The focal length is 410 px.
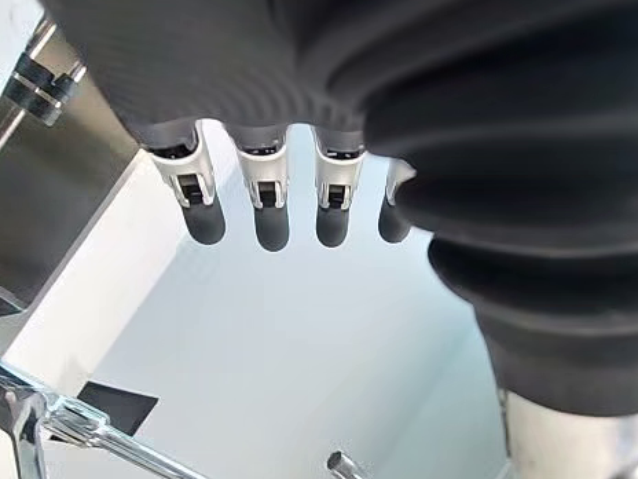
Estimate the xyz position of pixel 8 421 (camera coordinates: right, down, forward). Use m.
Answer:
(-0.259, 0.154, 0.366)

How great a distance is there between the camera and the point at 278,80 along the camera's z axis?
8.0cm

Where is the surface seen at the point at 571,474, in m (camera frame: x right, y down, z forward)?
(0.056, 0.052, 0.083)

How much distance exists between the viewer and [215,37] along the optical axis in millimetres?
77

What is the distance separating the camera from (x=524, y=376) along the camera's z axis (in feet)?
0.248

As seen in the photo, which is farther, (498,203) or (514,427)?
(514,427)

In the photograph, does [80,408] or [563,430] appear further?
[80,408]

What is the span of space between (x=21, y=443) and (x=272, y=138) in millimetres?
385

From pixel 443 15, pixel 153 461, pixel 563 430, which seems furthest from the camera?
pixel 153 461

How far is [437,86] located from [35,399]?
0.446 meters

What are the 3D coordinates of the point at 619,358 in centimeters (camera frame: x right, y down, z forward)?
(5.1, 2.0, 6.5)

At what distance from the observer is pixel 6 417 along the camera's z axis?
14.47 inches

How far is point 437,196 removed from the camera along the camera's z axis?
0.067 metres

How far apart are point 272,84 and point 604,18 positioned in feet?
0.175

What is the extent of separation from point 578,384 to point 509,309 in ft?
0.089

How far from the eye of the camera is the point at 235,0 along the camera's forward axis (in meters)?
0.070

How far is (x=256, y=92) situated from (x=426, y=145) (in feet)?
0.121

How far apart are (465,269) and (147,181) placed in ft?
2.529

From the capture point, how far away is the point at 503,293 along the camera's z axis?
0.060 meters

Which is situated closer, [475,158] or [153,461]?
[475,158]

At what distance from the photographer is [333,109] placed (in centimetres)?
8.3

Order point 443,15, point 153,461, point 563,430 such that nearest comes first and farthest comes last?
1. point 443,15
2. point 563,430
3. point 153,461

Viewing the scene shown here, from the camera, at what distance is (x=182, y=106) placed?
0.093 metres
